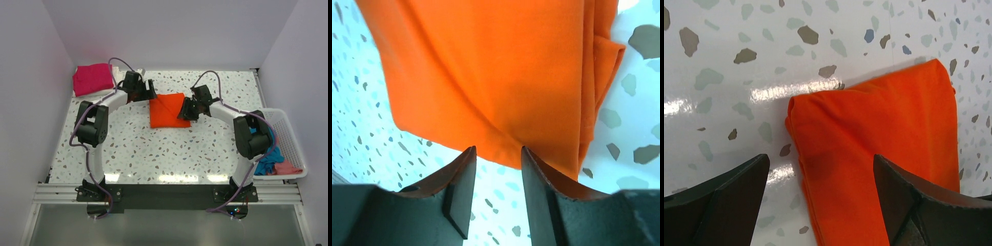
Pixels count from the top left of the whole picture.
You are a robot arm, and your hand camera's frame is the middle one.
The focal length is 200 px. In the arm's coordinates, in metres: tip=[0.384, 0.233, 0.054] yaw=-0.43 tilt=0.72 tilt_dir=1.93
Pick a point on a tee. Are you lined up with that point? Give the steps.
Tee: pixel (485, 76)
Spot straight below the gripper: (509, 141)
Gap right in the picture ≈ -0.018 m
Gap up in the picture ≈ 0.050 m
Picture right, in the arm's axes = (cos(yaw), sin(yaw)) = (cos(-0.43), sin(-0.43)) = (0.909, -0.417)
Picture up, in the arm's axes = (-sin(yaw), cos(yaw)) = (0.417, 0.909)
Move = gap right × picture right + gap up × picture up = -0.018 × (0.909, -0.417) + 0.050 × (0.417, 0.909) = (0.004, 0.053) m
Goal = tip + move = (0.384, 0.233) + (0.004, 0.053) = (0.388, 0.286) m
Length of the move = √(0.004² + 0.053²) = 0.053 m
Lined up (within 0.02 m)? 0.053 ≥ 0.02, so no
